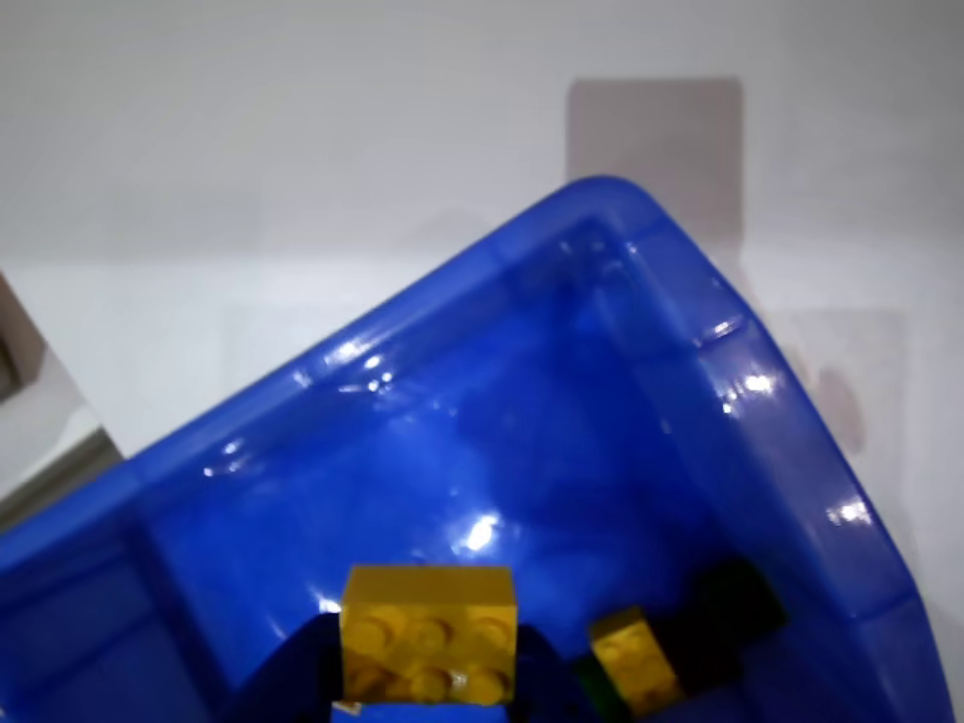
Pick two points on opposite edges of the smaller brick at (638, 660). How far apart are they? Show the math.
Actual size ~ 1.8 cm
Edges: (608, 677), (661, 648)
Apparent size = sqrt((661 - 608)**2 + (677 - 648)**2) = 60 px
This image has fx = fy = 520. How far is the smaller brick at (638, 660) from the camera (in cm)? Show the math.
Distance from the camera = focal length * actual size / apparent size = 520 * 1.8 / 60 = 15.6 cm
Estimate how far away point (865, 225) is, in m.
0.150
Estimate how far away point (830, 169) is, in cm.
15.1
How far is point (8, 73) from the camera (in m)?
0.194
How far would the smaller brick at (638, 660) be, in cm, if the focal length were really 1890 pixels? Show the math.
Distance from the camera = focal length * actual size / apparent size = 1890 * 1.8 / 60 = 56.7 cm
